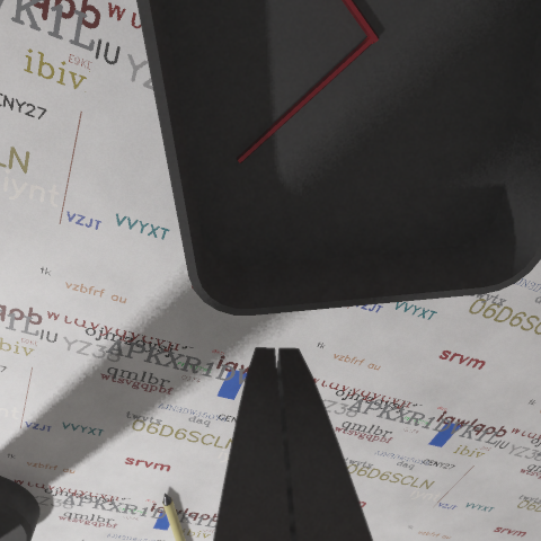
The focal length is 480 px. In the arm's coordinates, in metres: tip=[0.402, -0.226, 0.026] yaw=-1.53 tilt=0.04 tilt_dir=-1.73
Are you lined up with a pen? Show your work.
Pen: at (173, 517)
Spot straight below the gripper: (256, 199)
Error right in the picture ≈ -0.054 m
Error up in the picture ≈ -0.262 m
Picture right, in the arm's axes = (cos(yaw), sin(yaw)) = (cos(-1.53), sin(-1.53)) = (0.041, -0.999)
Picture up, in the arm's axes = (-sin(yaw), cos(yaw)) = (0.999, 0.041)
Move = error right × picture right + error up × picture up = -0.054 × (0.041, -0.999) + (-0.262) × (0.999, 0.041) = (-0.264, 0.043) m
Goal = tip + move = (0.402, -0.226) + (-0.264, 0.043) = (0.138, -0.183) m
Distance to move = √((-0.264)² + 0.043²) = 0.267 m
Lined up (within 0.02 m)? 0.267 ≥ 0.02, so no
